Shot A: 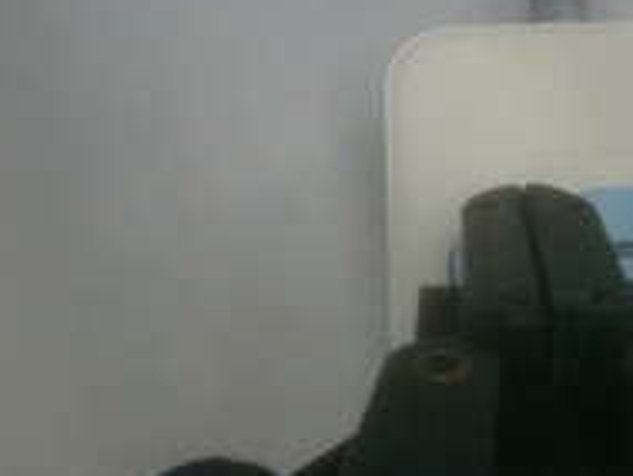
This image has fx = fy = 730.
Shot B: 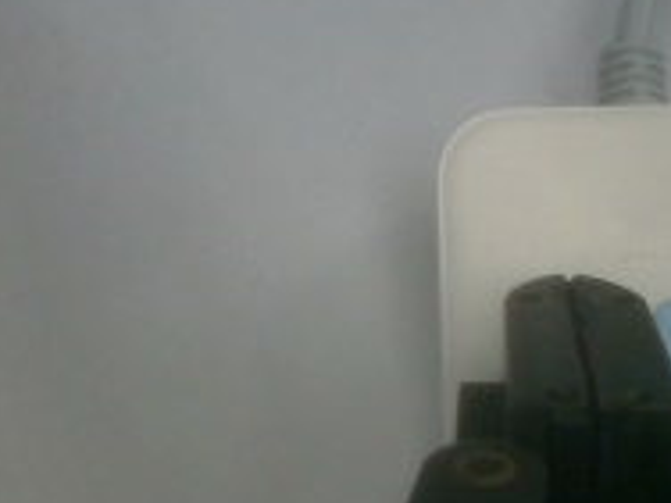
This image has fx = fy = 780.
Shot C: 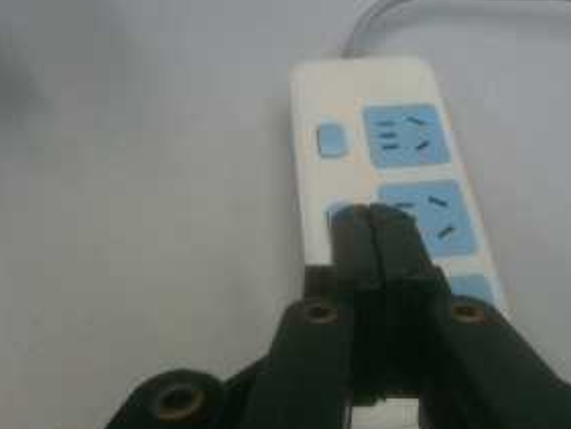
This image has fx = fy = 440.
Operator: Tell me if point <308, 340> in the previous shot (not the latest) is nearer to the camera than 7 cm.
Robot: no
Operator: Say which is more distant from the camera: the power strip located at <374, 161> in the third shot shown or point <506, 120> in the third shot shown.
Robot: point <506, 120> in the third shot shown
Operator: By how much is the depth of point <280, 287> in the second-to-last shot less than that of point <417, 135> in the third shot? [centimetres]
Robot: 4.1 cm
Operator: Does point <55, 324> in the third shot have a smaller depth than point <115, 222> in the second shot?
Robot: no
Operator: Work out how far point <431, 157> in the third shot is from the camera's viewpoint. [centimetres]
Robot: 18.3 cm
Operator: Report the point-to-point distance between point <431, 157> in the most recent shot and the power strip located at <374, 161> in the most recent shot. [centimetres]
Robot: 2.5 cm
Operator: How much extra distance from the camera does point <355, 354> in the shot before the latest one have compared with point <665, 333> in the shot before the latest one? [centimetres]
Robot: 3.5 cm
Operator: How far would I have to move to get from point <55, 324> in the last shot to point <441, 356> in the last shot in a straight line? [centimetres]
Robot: 17.0 cm
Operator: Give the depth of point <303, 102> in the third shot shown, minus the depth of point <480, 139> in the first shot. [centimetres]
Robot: 7.9 cm
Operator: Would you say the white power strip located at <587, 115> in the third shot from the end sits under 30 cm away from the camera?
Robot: yes
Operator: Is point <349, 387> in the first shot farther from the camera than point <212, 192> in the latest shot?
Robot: no
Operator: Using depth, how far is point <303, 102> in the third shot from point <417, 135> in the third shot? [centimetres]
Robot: 5.4 cm
